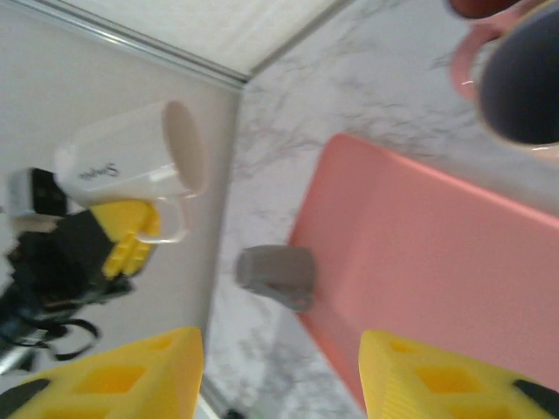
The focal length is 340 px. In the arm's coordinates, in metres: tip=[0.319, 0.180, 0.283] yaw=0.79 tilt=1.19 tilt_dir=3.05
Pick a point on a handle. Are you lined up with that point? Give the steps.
Handle: at (482, 34)
Going straight down, the gripper lands: right of the image
Error right in the image ≈ 0.013 m, after correcting for the viewing angle (in raw pixels, the point is left of the landing spot)
Error up in the image ≈ 0.193 m
Image right, in the arm's axes = (cos(yaw), sin(yaw)) = (cos(0.79), sin(0.79)) = (0.704, 0.710)
Image up, in the arm's axes = (-sin(yaw), cos(yaw)) = (-0.710, 0.704)
Move = error right · image right + error up · image up = 0.013 · (0.704, 0.710) + 0.193 · (-0.710, 0.704) = (-0.128, 0.145) m
Goal = tip + move = (0.319, 0.180) + (-0.128, 0.145) = (0.191, 0.325) m
Distance to move = √((-0.128)² + 0.145²) = 0.193 m
Lined up (within 0.02 m)? 0.193 ≥ 0.02, so no
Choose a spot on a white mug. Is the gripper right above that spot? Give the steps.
White mug: at (144, 153)
Going straight down, the gripper lands: right of the image
Error right in the image ≈ -0.161 m
Error up in the image ≈ 0.136 m
Image right, in the arm's axes = (cos(yaw), sin(yaw)) = (cos(0.79), sin(0.79)) = (0.704, 0.710)
Image up, in the arm's axes = (-sin(yaw), cos(yaw)) = (-0.710, 0.704)
Move = error right · image right + error up · image up = -0.161 · (0.704, 0.710) + 0.136 · (-0.710, 0.704) = (-0.210, -0.019) m
Goal = tip + move = (0.319, 0.180) + (-0.210, -0.019) = (0.109, 0.161) m
Distance to move = √((-0.210)² + (-0.019)²) = 0.211 m
Lined up (within 0.02 m)? 0.211 ≥ 0.02, so no
